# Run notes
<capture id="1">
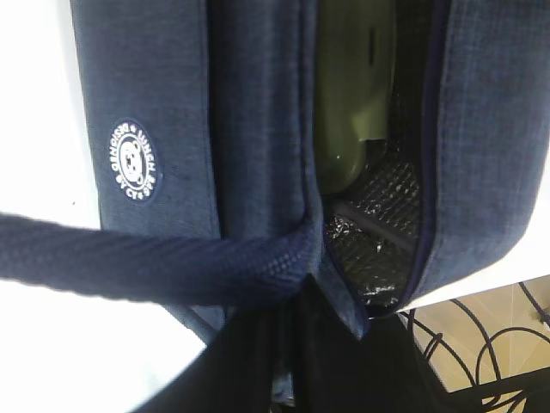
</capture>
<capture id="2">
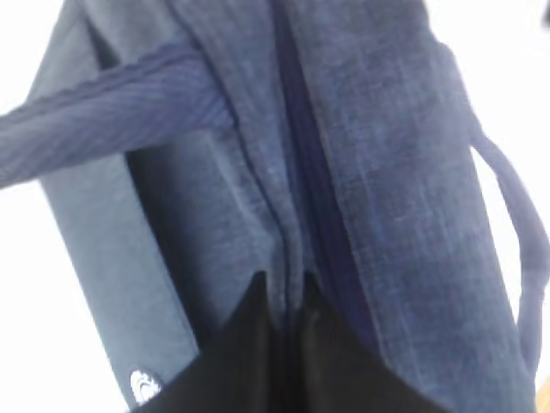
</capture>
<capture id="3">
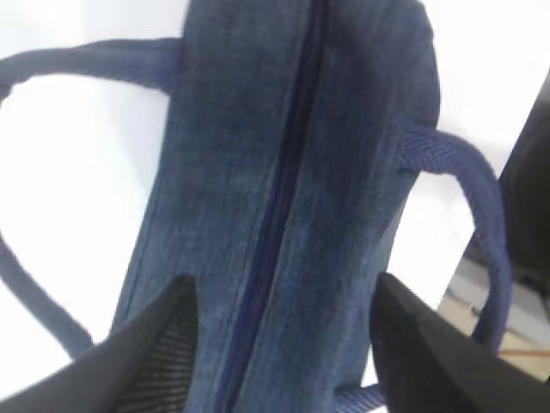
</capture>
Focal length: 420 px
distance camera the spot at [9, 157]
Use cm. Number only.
35.9
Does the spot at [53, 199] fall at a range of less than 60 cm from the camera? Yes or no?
yes
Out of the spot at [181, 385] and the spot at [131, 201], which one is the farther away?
spot at [131, 201]
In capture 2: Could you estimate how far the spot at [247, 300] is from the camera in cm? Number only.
9.9
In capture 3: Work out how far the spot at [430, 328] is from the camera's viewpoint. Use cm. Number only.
8.8
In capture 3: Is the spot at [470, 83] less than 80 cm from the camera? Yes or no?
yes
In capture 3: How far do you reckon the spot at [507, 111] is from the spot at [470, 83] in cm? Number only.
3.4
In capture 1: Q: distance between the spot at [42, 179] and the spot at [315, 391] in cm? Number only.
24.6
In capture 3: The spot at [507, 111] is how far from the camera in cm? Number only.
31.6
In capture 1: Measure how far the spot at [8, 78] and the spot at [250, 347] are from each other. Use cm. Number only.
24.0
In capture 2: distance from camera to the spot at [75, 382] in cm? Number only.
23.0
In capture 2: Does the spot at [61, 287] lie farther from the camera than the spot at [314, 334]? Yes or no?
yes
